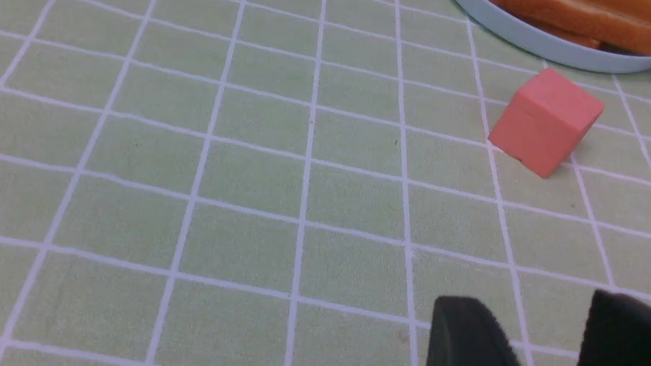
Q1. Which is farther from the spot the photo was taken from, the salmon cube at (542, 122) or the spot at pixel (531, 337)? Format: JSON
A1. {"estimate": "salmon cube at (542, 122)"}

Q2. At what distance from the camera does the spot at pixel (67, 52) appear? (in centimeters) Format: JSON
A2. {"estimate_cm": 30.4}

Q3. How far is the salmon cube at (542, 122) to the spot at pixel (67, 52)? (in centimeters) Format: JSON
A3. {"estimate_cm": 22.6}

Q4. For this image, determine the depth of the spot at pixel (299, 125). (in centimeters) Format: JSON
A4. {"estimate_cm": 31.0}

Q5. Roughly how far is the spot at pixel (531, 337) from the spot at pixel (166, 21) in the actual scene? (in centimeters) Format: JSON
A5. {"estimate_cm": 23.1}

